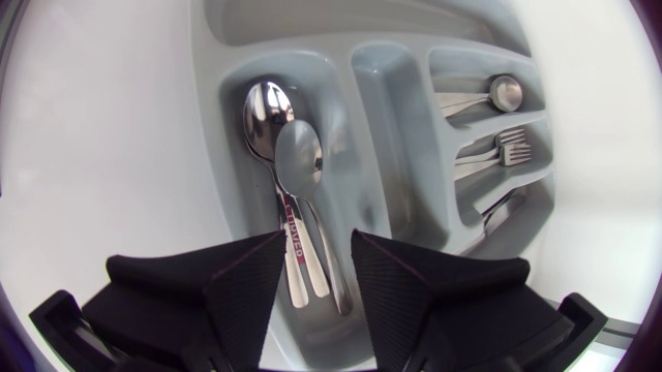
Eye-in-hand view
distance from pixel (251, 204) to pixel (481, 209) in millimetres?
Answer: 182
How far off is pixel (332, 362) from whoever took this picture in millimetres?
Answer: 120
Give me the depth of pixel (316, 150). Use millimetres.
Answer: 136
Find the depth of pixel (348, 18). Use millimetres.
Answer: 151
How far does the camera sit from pixel (251, 204) in millimetres?
Answer: 118
